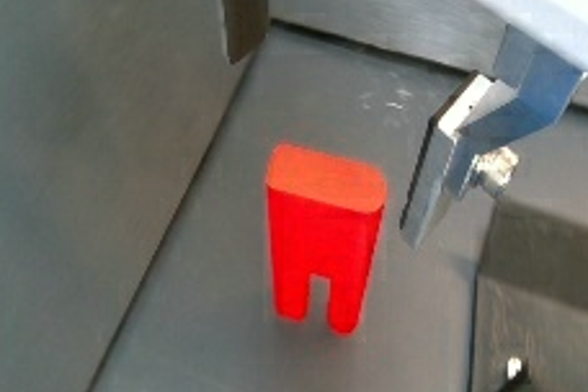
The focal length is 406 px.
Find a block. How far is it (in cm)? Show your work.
Pixel: (318, 238)
Edges: (269, 228), (375, 252)
Size in the image = sqrt((375 - 269)^2 + (252 - 228)^2) = 109 px
Physical size ≈ 5.2 cm
Distance from the camera = focal length * physical size / size in the image = 406 * 5.2 / 109 = 19.4 cm
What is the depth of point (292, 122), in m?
0.334
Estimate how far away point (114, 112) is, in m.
0.261
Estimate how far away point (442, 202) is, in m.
0.118
